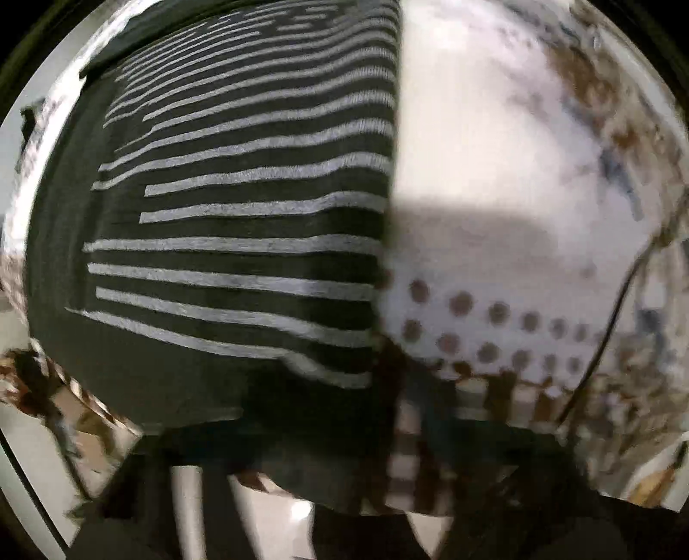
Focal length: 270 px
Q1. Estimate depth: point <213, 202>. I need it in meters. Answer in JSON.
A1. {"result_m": 0.115}

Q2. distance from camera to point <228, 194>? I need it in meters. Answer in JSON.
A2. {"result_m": 0.114}

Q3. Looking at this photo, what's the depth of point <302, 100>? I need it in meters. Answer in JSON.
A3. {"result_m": 0.110}

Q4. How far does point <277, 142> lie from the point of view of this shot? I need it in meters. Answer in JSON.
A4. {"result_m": 0.111}

